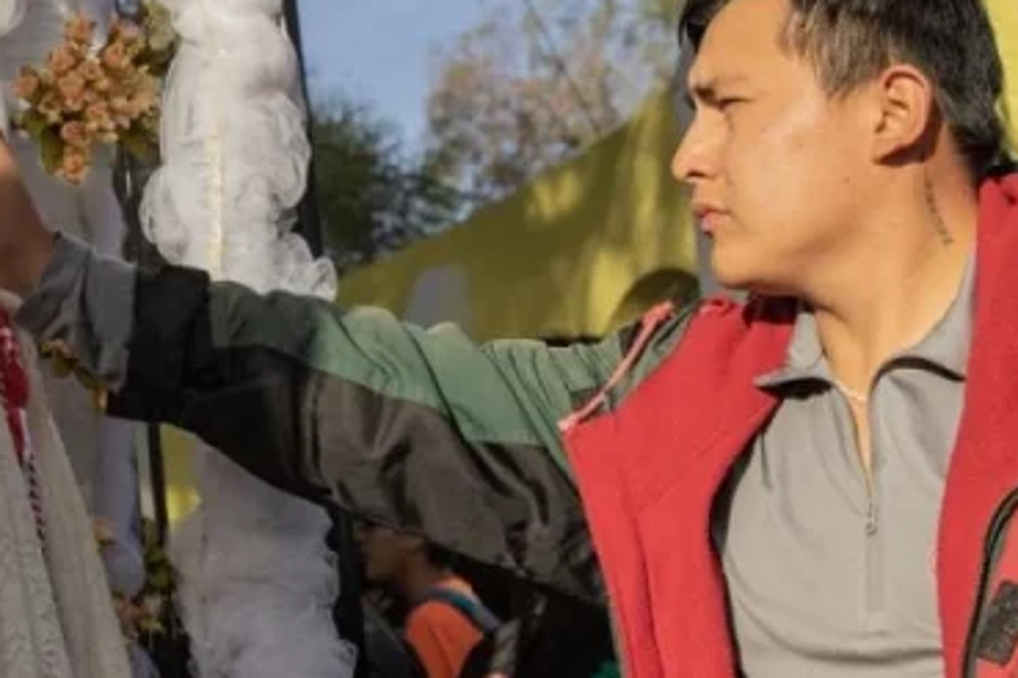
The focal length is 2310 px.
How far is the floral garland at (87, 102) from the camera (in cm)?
300.8
